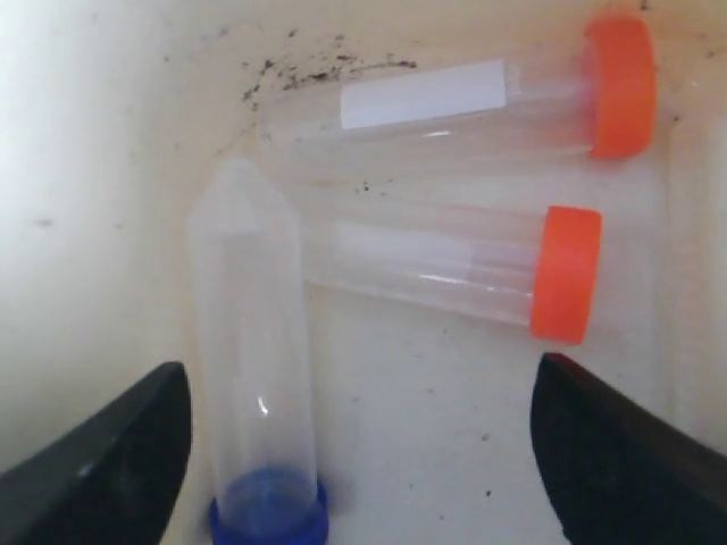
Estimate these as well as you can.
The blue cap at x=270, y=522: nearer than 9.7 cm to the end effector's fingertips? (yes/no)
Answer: yes
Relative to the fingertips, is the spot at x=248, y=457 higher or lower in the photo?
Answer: lower
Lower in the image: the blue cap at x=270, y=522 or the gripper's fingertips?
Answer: the blue cap at x=270, y=522
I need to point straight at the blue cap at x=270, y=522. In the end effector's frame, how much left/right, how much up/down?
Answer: left 2.6 cm and down 6.0 cm
